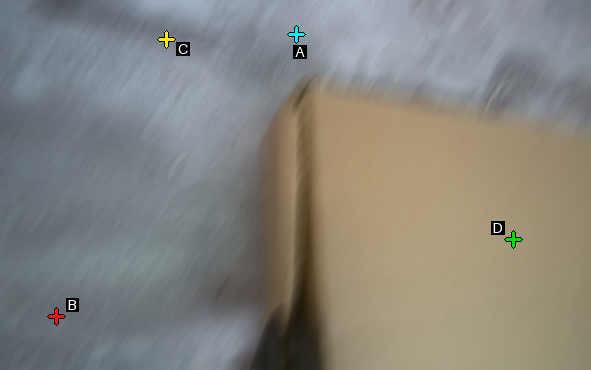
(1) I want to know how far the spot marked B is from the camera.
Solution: 3.9 inches
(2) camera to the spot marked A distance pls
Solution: 6.1 inches
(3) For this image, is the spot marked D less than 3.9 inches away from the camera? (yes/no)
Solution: No
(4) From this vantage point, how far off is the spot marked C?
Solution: 5.0 inches
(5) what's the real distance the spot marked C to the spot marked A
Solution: 3.1 inches
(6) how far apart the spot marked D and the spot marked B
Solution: 9.4 inches
